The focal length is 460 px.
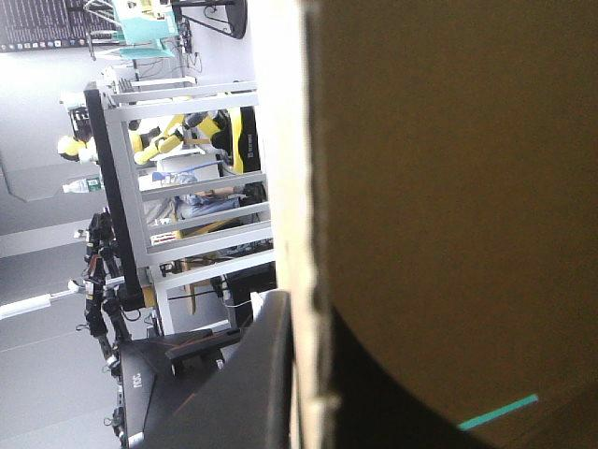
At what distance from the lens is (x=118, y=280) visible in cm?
196.1

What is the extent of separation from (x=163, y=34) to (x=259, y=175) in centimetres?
109.7

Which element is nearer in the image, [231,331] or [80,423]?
[231,331]

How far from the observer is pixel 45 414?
2941 millimetres

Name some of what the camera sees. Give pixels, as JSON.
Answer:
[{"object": "box", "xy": [448, 187]}]

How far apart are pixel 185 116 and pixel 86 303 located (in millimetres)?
1776

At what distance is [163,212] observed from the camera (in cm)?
334.6

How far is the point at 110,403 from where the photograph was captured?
2977 millimetres

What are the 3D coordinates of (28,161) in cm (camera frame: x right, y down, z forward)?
(-286.7, -43.2, 503.3)

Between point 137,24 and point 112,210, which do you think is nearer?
point 112,210

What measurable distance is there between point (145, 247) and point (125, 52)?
1.810 metres

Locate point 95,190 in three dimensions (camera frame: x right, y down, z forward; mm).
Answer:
(-964, -54, 2257)

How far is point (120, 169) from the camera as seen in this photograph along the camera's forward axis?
169.3 cm

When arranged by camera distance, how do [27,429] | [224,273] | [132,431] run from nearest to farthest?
[132,431] < [224,273] < [27,429]

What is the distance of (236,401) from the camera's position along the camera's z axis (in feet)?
0.229

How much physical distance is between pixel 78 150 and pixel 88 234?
3.095 feet

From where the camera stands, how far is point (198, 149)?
3.651 m

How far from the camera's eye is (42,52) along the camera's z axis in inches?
189.02
